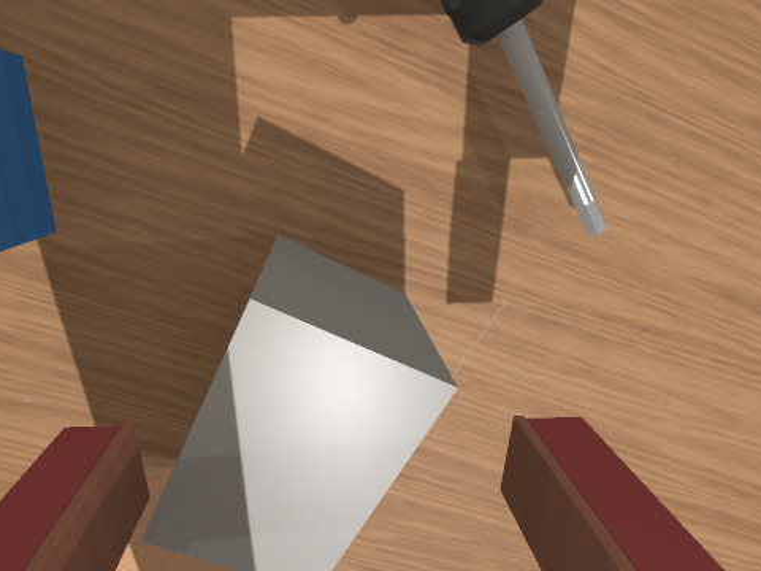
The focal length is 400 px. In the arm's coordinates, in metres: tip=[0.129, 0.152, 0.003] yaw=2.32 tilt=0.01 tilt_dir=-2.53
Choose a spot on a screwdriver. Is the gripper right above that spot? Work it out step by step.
Screwdriver: pixel (525, 64)
Going straight down, the gripper lands at: (323, 353)
Offset right in the picture ≈ 0.050 m
Offset up in the picture ≈ 0.086 m
Picture right, in the arm's axes = (cos(yaw), sin(yaw)) = (cos(2.32), sin(2.32)) = (-0.681, 0.732)
Picture up, in the arm's axes = (-sin(yaw), cos(yaw)) = (-0.732, -0.681)
Move = offset right × picture right + offset up × picture up = 0.050 × (-0.681, 0.732) + 0.086 × (-0.732, -0.681) = (-0.097, -0.022) m
New position = tip + move = (0.129, 0.152) + (-0.097, -0.022) = (0.032, 0.130) m
Distance to move = √((-0.097)² + (-0.022)²) = 0.099 m
Lined up (within 0.02 m)? 0.099 ≥ 0.02, so no
